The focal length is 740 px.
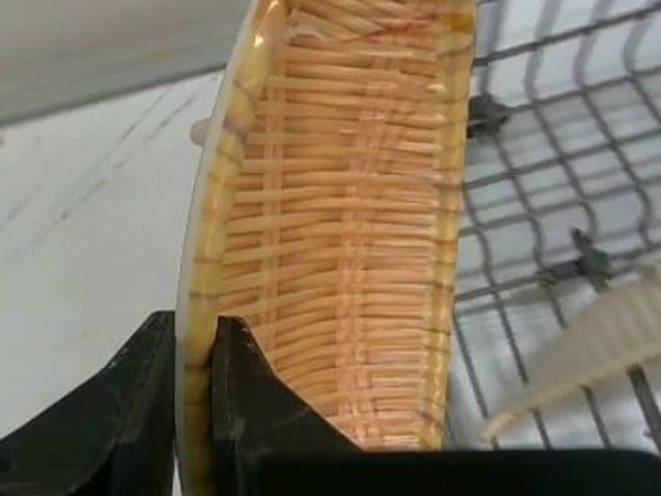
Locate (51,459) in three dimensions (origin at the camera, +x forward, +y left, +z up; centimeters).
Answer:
(7.2, 2.9, -2.2)

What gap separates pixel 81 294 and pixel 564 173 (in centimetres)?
32.6

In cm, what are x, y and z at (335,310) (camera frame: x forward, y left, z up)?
(20.3, -0.1, -1.7)

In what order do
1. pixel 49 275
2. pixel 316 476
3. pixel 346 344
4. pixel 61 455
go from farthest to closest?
pixel 49 275, pixel 346 344, pixel 61 455, pixel 316 476

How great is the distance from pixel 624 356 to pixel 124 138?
1.177 ft

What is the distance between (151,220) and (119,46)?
0.450 ft

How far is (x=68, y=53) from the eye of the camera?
20.62 inches

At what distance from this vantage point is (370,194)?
0.660 feet

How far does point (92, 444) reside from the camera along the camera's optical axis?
0.078m

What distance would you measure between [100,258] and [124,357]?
0.407 m

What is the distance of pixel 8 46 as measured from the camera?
0.501 metres

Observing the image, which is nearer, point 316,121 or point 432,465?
point 432,465

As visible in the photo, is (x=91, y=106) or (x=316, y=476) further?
(x=91, y=106)

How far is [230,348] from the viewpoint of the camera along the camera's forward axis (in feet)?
0.385

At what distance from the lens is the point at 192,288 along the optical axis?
0.124 m

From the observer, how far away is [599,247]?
0.463m

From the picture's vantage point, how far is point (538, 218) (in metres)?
0.475

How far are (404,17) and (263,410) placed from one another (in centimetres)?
12.6

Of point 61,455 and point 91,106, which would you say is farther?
point 91,106

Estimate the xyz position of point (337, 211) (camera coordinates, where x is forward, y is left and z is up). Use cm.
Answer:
(19.5, -0.1, 1.0)

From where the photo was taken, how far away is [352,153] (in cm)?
19.3

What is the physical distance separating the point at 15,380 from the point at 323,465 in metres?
0.498

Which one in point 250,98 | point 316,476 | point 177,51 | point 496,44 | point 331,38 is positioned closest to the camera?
point 316,476
